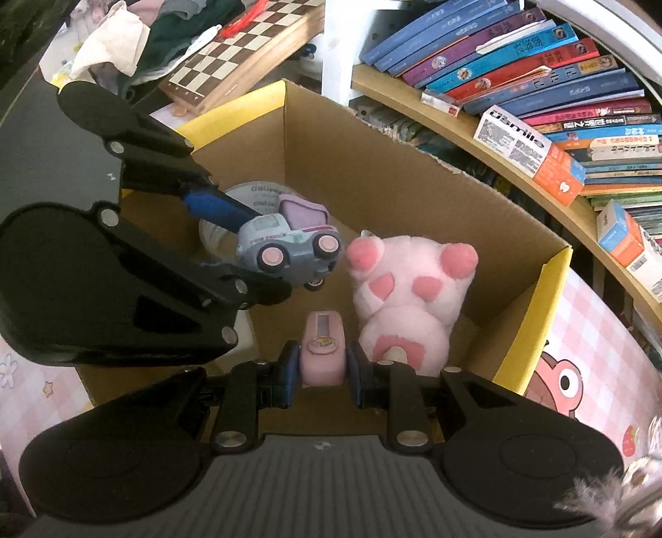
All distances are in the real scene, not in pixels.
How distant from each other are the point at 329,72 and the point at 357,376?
1.355 ft

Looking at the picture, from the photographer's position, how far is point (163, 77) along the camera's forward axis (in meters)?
0.377

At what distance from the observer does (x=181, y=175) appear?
13.4 centimetres

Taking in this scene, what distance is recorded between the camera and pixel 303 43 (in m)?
0.363

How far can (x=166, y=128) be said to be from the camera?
13.7 cm

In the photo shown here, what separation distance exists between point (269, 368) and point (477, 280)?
15.8 cm

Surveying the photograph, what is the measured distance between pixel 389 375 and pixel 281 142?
0.225m

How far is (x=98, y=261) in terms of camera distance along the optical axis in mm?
75

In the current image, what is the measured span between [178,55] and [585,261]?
76.9 centimetres

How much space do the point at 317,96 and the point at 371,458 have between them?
22.1cm

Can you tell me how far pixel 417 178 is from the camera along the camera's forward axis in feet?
0.604

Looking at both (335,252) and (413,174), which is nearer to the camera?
(335,252)

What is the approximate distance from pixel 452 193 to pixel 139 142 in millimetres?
175

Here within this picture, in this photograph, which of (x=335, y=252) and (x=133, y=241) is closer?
(x=133, y=241)

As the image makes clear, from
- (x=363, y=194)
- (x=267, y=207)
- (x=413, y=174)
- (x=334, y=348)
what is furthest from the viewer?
(x=267, y=207)

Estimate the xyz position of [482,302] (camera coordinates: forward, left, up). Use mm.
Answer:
(204, -119, -20)

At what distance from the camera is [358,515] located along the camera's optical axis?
1.43 inches

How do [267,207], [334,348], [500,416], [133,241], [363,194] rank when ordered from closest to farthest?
[500,416]
[133,241]
[334,348]
[363,194]
[267,207]

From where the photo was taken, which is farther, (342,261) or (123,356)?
(342,261)

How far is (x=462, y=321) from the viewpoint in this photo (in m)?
0.228

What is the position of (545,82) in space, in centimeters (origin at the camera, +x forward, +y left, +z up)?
(23.7, -26.5, 22.7)

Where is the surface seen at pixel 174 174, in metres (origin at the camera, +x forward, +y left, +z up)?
(0.130, 0.069, 0.048)

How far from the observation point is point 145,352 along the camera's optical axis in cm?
7.7
